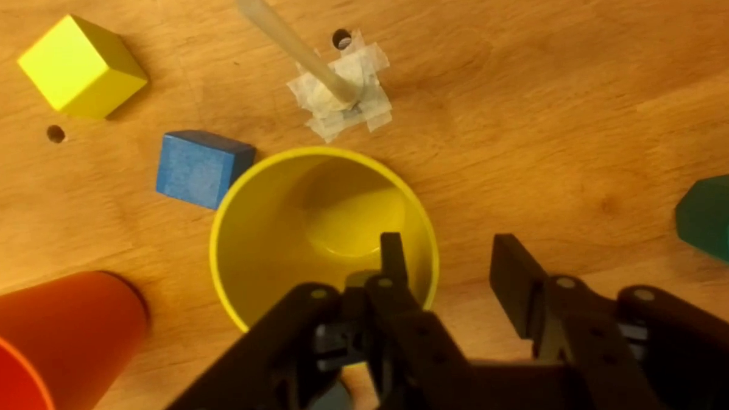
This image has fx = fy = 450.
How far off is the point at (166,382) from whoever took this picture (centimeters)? 26.5 cm
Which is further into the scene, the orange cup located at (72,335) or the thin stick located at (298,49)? the orange cup
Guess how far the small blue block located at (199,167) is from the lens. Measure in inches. 8.0 in
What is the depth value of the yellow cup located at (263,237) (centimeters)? 18.8 cm
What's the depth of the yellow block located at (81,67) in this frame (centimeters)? 19.9 cm
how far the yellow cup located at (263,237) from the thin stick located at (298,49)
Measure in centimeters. 7.8 cm
